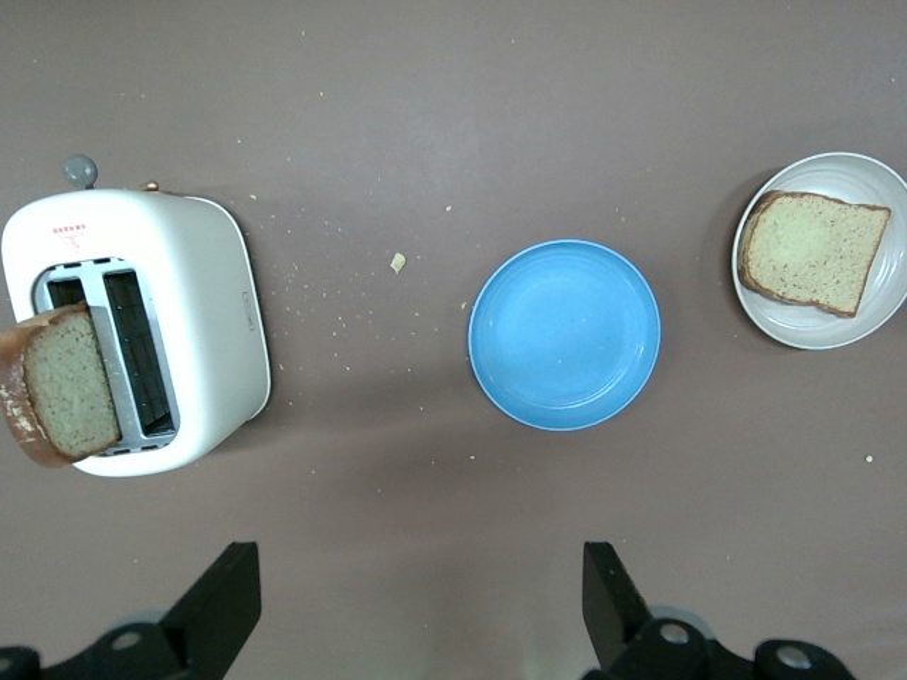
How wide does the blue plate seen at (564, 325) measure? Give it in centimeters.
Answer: That'd be about 19.8 cm.
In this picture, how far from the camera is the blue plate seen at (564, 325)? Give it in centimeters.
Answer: The blue plate seen at (564, 325) sits about 57.7 cm away.
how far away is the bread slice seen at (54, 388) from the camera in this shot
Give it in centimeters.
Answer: It's roughly 36.7 cm from the lens.
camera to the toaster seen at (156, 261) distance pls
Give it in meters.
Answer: Its depth is about 0.403 m.
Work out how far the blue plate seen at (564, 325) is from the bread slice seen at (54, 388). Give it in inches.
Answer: That's roughly 17.4 in.
